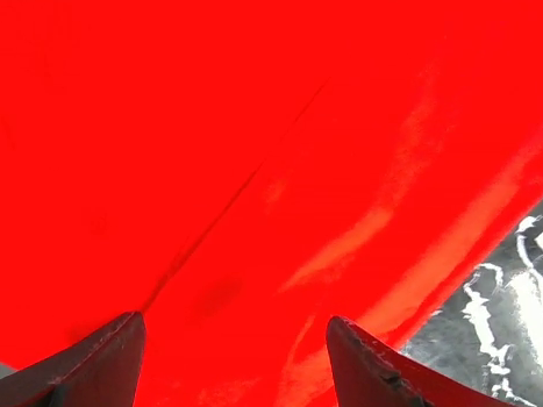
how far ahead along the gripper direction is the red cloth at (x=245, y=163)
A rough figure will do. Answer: Around 6 cm.
